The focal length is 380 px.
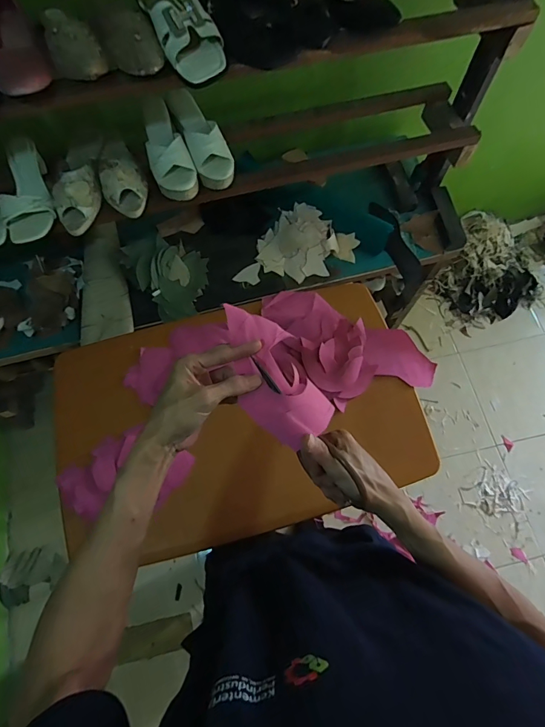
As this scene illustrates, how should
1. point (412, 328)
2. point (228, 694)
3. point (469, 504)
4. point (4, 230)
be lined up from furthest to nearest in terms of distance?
point (412, 328)
point (469, 504)
point (4, 230)
point (228, 694)

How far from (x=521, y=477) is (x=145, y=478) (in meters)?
1.496

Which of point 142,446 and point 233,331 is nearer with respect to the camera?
point 142,446

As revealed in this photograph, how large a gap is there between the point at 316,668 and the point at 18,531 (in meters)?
1.462

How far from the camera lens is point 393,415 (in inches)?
30.68

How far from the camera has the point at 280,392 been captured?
0.426 meters

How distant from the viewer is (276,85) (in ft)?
2.826

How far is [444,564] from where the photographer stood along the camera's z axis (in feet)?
1.269

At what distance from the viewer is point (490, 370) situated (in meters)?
1.544

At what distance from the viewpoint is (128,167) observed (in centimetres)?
76.9

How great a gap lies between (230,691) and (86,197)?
812 mm

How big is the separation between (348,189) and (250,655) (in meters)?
1.102

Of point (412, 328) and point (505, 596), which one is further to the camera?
point (412, 328)

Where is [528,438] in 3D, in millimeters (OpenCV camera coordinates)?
(965, 283, 1438)

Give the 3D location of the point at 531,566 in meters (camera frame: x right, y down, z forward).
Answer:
(0.901, 0.707, 1.314)

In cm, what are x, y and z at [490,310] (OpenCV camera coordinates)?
(91.2, -22.0, 161.3)

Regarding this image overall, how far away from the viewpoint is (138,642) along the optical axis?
1207 mm

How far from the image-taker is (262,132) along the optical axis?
927 mm

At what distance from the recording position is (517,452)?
1.424 meters

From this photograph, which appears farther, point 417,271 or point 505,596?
point 417,271

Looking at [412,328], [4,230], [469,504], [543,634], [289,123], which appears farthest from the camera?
[412,328]

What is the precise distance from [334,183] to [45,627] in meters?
1.133

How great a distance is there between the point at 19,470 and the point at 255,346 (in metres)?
1.336
